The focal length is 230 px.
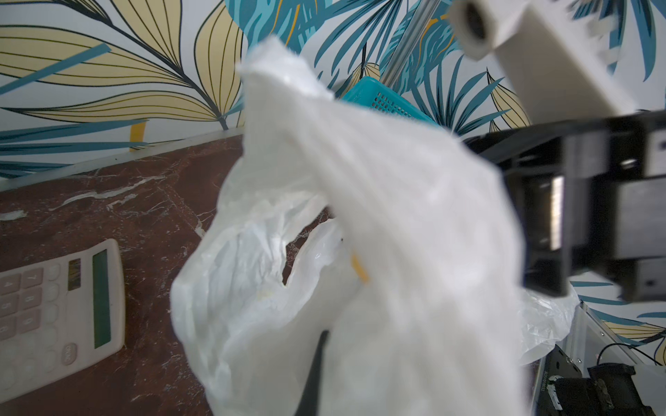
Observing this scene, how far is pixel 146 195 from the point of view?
0.357 meters

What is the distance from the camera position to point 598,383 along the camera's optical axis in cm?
37.0

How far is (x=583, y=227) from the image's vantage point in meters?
0.089

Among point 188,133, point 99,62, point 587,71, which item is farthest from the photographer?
point 188,133

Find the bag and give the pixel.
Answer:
(378, 252)

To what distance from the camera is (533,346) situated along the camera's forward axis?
1.058 feet

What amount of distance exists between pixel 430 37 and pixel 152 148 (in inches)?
28.62

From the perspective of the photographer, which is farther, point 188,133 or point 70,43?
point 188,133

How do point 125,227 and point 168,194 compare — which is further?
point 168,194

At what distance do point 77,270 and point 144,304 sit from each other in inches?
3.00

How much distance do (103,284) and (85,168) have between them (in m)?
0.196

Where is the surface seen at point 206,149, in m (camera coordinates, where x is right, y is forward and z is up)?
(-0.235, 0.437, 0.102)

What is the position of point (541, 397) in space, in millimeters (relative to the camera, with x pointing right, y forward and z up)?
(387, 430, -330)

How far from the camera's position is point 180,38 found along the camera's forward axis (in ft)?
1.092

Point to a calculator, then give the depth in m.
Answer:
[61, 306], 0.246 m

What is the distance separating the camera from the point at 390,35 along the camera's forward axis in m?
0.638

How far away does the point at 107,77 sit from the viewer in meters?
0.310

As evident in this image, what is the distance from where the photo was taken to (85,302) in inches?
9.93

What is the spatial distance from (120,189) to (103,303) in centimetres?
16.9
